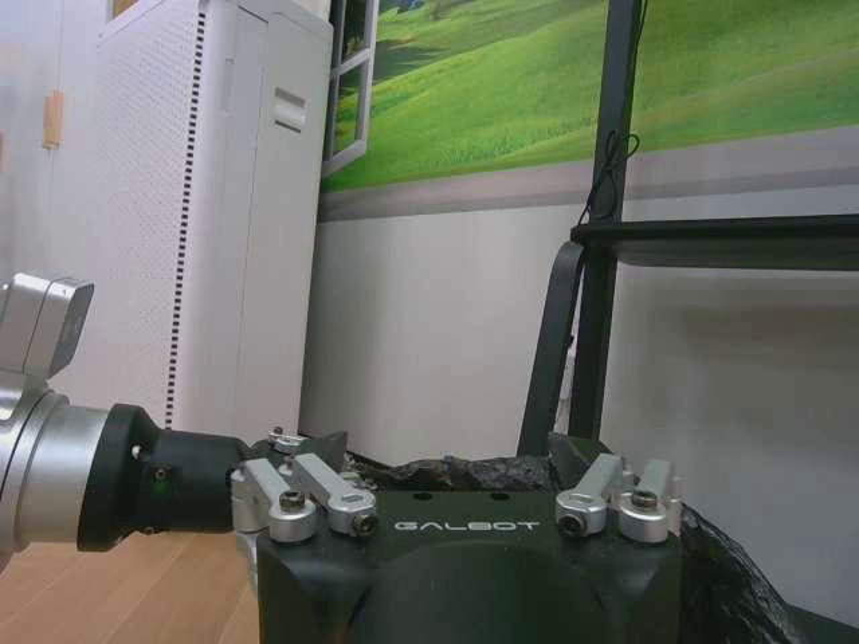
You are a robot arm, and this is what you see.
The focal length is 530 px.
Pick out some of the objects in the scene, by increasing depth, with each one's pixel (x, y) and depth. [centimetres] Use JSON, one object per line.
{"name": "black metal shelf", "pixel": [828, 242], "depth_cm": 54.8}
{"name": "green landscape mural", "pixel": [461, 86], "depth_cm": 120.9}

